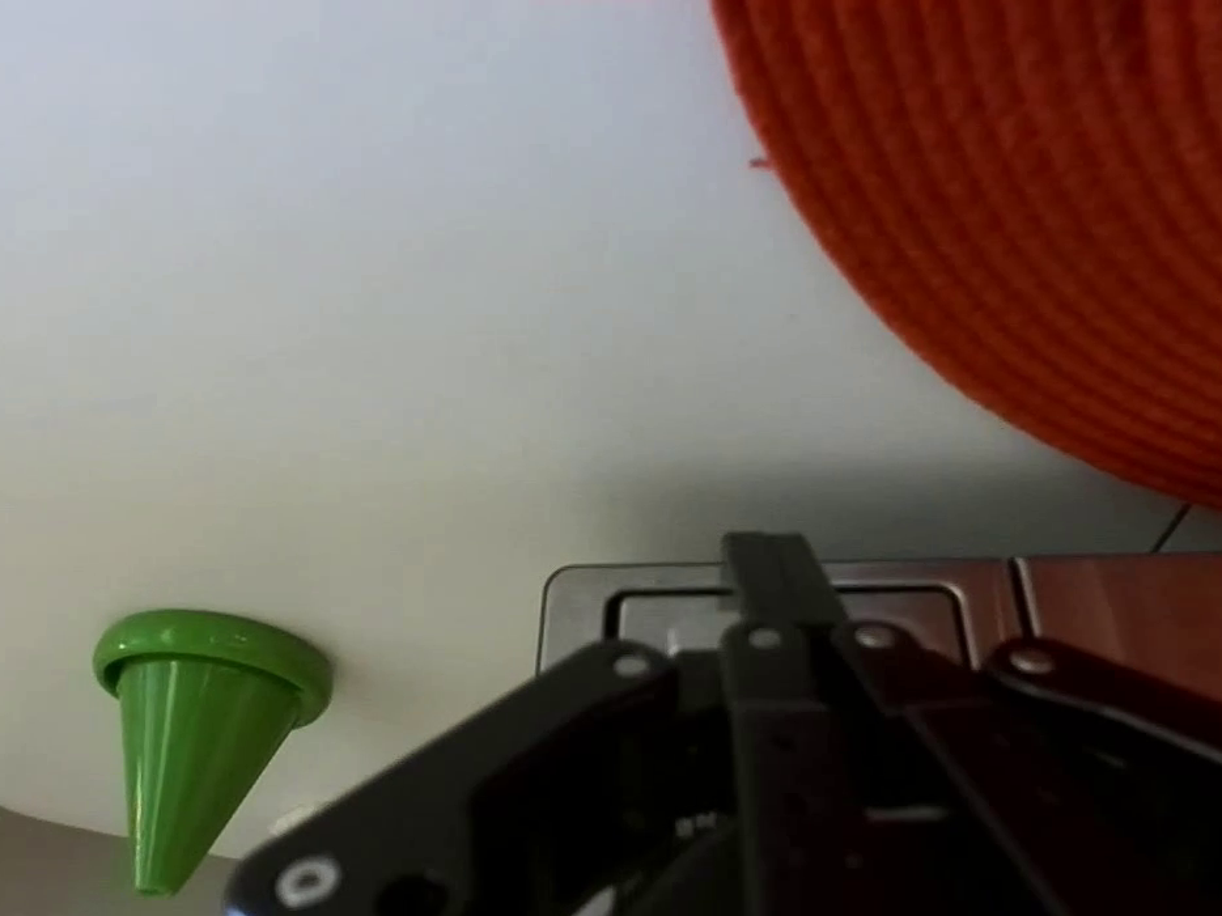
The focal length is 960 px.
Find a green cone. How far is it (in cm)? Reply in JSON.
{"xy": [216, 678], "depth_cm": 27.5}
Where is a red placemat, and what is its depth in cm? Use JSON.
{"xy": [1106, 181], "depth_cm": 13.8}
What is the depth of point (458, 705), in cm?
32.6
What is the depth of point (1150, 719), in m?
0.108
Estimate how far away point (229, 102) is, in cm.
13.6
